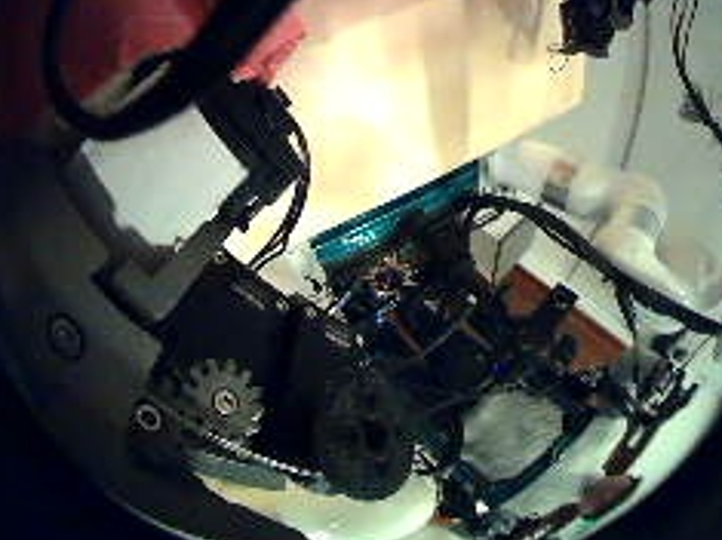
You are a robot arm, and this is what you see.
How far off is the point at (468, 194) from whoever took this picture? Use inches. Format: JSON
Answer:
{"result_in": 15.8}
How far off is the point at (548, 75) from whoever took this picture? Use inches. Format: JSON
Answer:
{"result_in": 9.0}
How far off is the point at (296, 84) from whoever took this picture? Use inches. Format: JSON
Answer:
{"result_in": 5.3}
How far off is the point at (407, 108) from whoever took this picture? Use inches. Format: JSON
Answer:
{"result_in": 7.3}
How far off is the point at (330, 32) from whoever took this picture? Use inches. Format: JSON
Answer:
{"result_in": 4.3}
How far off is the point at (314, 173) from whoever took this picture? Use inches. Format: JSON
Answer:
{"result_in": 7.8}
